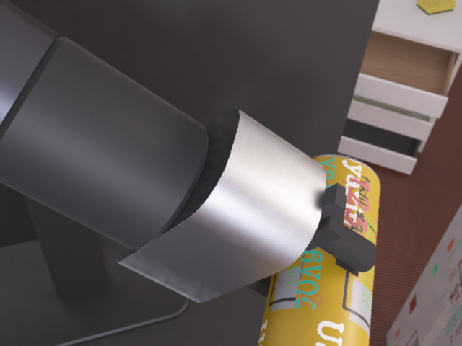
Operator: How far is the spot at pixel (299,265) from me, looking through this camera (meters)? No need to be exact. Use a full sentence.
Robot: In this image, the depth of the spot at pixel (299,265) is roughly 0.27 meters.
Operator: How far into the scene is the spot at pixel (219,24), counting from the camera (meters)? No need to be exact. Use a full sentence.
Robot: From where the picture was taken, the spot at pixel (219,24) is about 0.44 meters away.
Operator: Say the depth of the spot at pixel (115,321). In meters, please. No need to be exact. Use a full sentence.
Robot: In this image, the depth of the spot at pixel (115,321) is roughly 0.58 meters.
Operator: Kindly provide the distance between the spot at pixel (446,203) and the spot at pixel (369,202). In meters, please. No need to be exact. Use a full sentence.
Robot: A string stretched from the spot at pixel (446,203) to the spot at pixel (369,202) would measure 1.59 meters.
